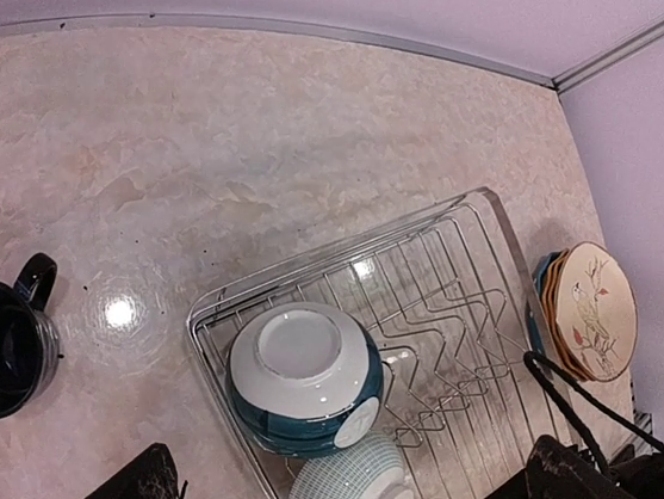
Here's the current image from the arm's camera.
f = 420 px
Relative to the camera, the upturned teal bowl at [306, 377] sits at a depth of 24.2 centimeters.
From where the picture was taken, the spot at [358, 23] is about 51.6 centimeters away.
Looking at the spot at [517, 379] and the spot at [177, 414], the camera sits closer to the spot at [177, 414].
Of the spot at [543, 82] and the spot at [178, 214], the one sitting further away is the spot at [543, 82].
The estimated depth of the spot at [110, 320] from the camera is 31.1 centimeters.
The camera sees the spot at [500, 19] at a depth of 54.5 centimeters.
